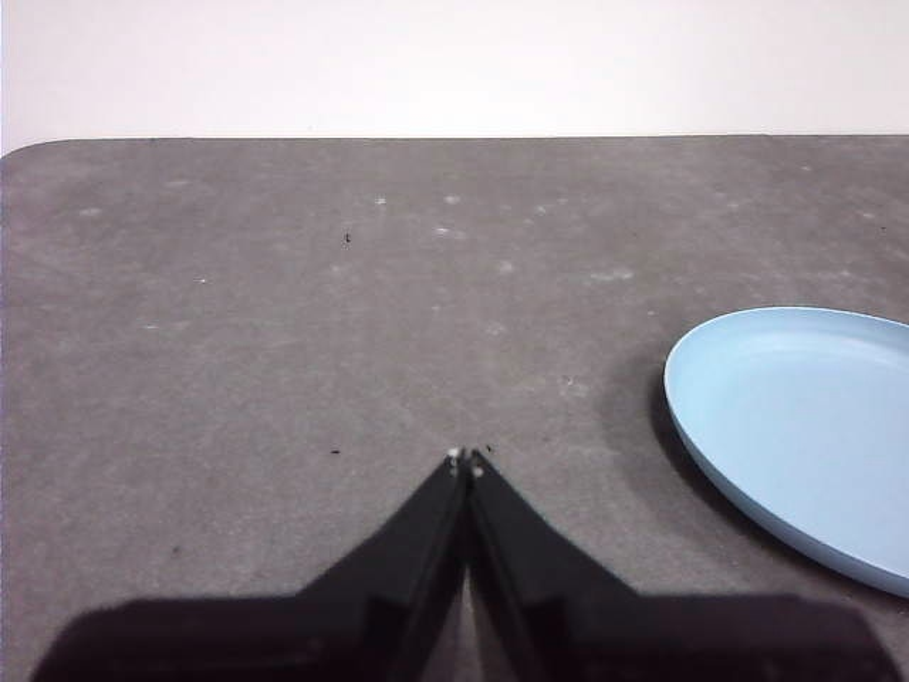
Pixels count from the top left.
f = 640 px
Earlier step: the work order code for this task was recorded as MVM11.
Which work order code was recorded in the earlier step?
The recorded work order code was MVM11.

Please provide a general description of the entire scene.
A light blue plate rests on a greyish-brown surface at the right side of the view, partly cut off by the edge of the photo. Dark gripper fingers extend in from the bottom, and a plain, pale background is visible beyond the surface.

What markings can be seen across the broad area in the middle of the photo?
Pale blotches and small dark specks

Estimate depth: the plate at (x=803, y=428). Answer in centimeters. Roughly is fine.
32 cm

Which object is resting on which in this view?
The light blue plate is resting on the greyish-brown surface.

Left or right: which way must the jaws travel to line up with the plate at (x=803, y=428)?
right

